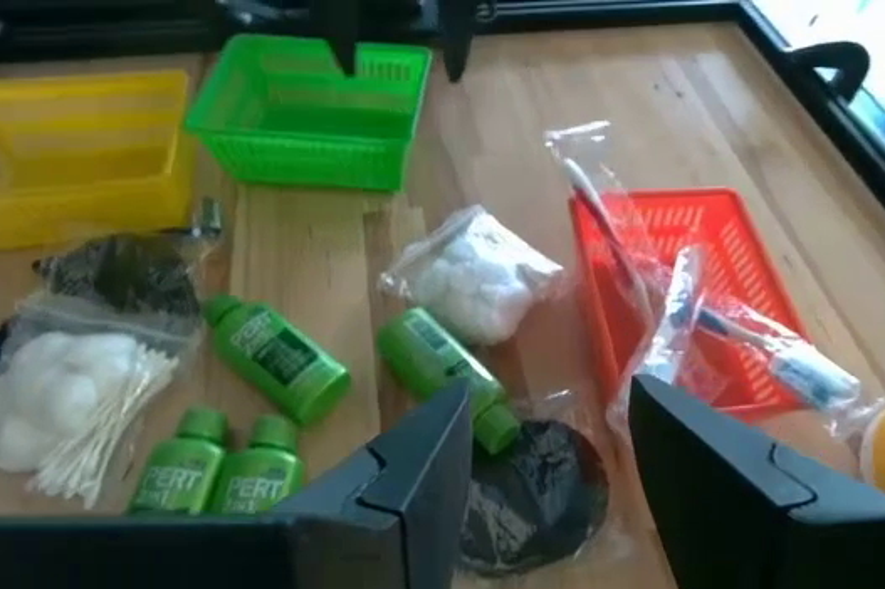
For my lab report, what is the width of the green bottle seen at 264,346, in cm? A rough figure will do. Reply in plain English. Somewhere near 4 cm.
